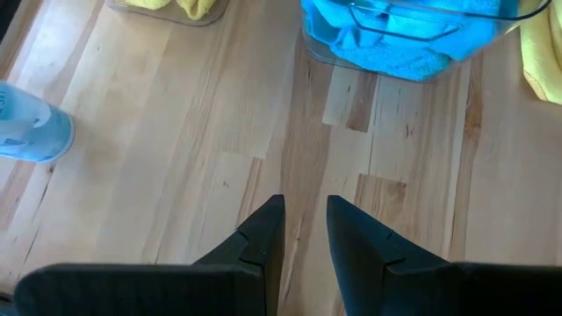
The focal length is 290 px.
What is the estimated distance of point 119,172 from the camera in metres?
0.272

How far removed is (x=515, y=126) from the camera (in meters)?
0.262

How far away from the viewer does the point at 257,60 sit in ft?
0.949

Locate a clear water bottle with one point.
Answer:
[31, 132]

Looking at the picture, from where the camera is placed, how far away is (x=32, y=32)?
12.20 inches

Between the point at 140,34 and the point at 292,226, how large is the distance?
0.257 meters

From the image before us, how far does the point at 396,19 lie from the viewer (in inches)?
7.73

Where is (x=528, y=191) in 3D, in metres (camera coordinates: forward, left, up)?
(0.249, -0.217, -0.028)

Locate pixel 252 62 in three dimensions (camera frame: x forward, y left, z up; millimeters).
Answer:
(289, 31, 100)

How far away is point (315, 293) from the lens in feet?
0.790

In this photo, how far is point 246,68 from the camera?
11.33 inches

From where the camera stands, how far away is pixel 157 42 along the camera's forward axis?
0.300m

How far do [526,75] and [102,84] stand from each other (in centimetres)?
41.9

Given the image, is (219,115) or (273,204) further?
(219,115)

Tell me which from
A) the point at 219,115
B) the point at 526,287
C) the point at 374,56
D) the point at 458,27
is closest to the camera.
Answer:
the point at 526,287

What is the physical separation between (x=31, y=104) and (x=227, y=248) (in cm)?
27.5

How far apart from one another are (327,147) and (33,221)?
0.286m

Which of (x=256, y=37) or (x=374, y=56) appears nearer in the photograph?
(x=374, y=56)
